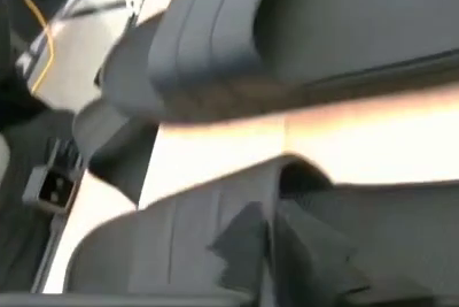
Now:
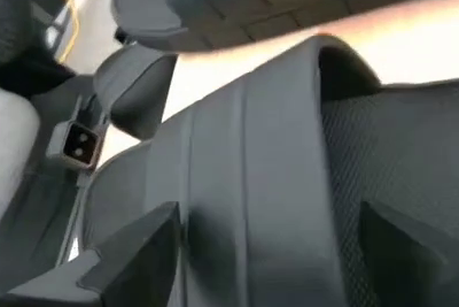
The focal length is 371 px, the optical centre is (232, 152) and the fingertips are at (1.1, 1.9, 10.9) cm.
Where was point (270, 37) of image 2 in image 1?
[240, 118]
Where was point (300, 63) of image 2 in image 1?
[265, 181]
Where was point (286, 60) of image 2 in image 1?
[255, 173]
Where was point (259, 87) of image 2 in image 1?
[234, 192]
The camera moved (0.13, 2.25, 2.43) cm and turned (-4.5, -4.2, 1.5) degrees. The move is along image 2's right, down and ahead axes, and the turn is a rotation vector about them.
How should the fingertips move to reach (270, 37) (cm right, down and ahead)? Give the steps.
Match in image 1: (240, 118)
Lens distortion: small
Corrected for the turn = (240, 118) rotated by (4.5, 4.2, -1.5) degrees = (266, 88)
Shift in y = 88 - 37 = 51 px
Pixels from centre = 88 - 152 = -64 px
Depth = (focal length × move down - pixels from centre × move ahead) / shift = (371 × 2.25 - (-64) × 2.43) / 51 = (834.75 - (-155.52)) / 51 = 990.27 / 51 = 19.4 cm
Right of the camera = (x - centre x) × depth / focal length = (270 - 232) × 19.4 / 371 = 2.0 cm
Down from the camera = (y - centre y) × depth / focal length = (37 - 152) × 19.4 / 371 = -6.0 cm
From the fingertips = (right, down, depth) - fingertips = (2.0, -6.0, 19.4) - (1.1, 1.9, 10.9) = (0.9, -7.9, 8.5) cm
Between the fingers? no
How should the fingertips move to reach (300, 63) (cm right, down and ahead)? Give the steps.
Match in image 1: (265, 181)
Lens distortion: small
Corrected for the turn = (265, 181) rotated by (4.5, 4.2, -1.5) degrees = (293, 151)
Shift in y = 151 - 63 = 88 px
Pixels from centre = 151 - 152 = -1 px
Depth = (focal length × move down - pixels from centre × move ahead) / shift = (371 × 2.25 - (-1) × 2.43) / 88 = (834.75 - (-2.43)) / 88 = 837.18 / 88 = 9.5 cm
Right of the camera = (x - centre x) × depth / focal length = (300 - 232) × 9.5 / 371 = 1.7 cm
Down from the camera = (y - centre y) × depth / focal length = (63 - 152) × 9.5 / 371 = -2.3 cm
From the fingertips = (right, down, depth) - fingertips = (1.7, -2.3, 9.5) - (1.1, 1.9, 10.9) = (0.6, -4.2, -1.4) cm
Between the fingers? no
